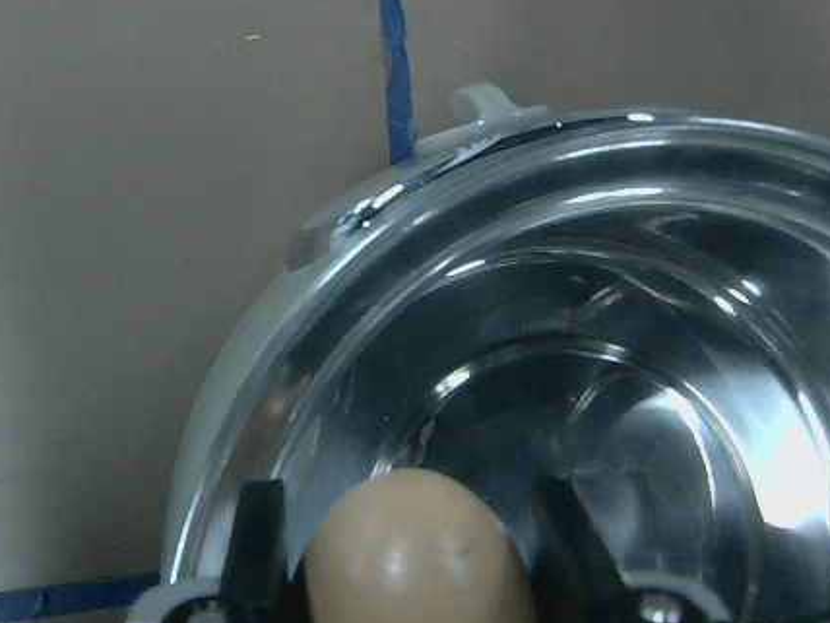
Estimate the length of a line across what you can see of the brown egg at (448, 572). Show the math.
Physical span ≈ 3.5 cm
Endpoints: (307, 572), (526, 572)
Span in pixels = 526 - 307 = 219 px
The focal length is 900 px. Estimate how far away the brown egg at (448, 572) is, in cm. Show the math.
Distance from the camera = focal length · physical span / span in pixels = 900 · 3.5 / 219 = 14.4 cm
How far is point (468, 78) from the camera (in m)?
0.342
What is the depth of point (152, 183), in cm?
32.4
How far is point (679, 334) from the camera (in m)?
0.284
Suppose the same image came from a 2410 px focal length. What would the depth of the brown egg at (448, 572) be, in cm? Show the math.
Distance from the camera = focal length · physical span / span in pixels = 2410 · 3.5 / 219 = 38.5 cm
